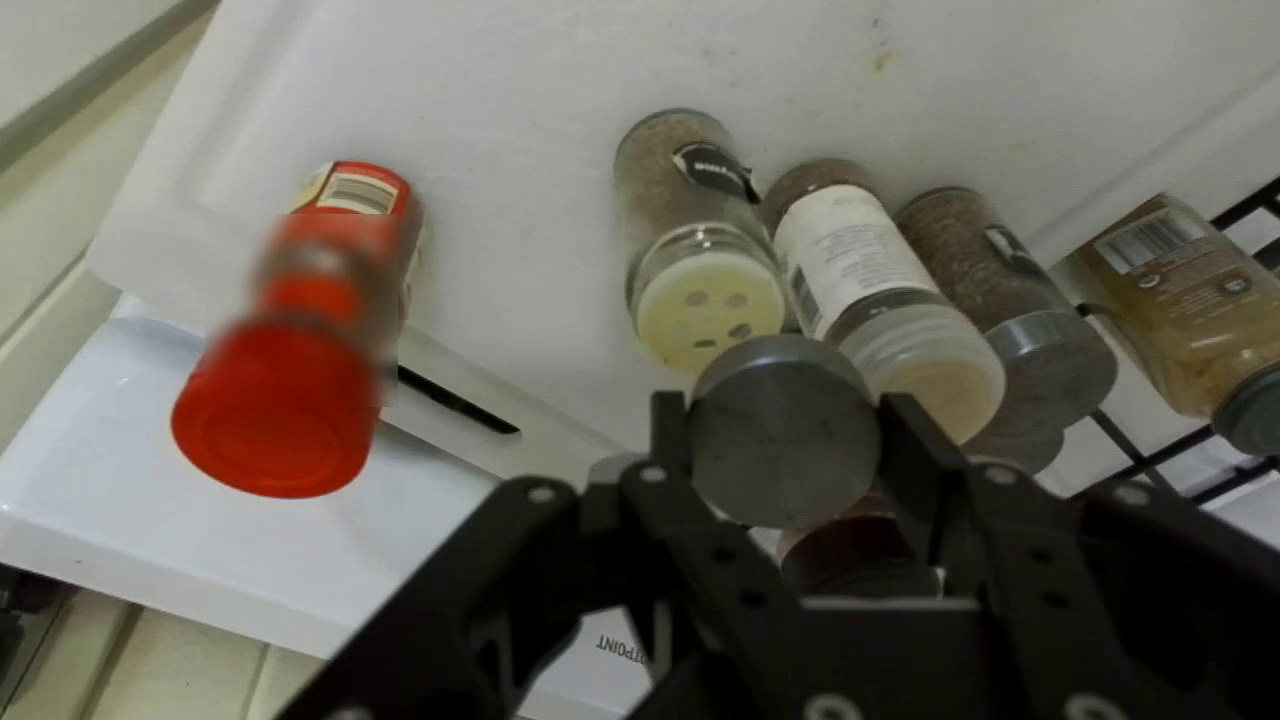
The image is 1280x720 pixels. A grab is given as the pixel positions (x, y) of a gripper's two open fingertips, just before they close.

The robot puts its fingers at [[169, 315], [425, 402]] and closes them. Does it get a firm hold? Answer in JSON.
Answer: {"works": true}

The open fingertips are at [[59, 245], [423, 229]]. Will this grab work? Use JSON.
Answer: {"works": false, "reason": "misses"}

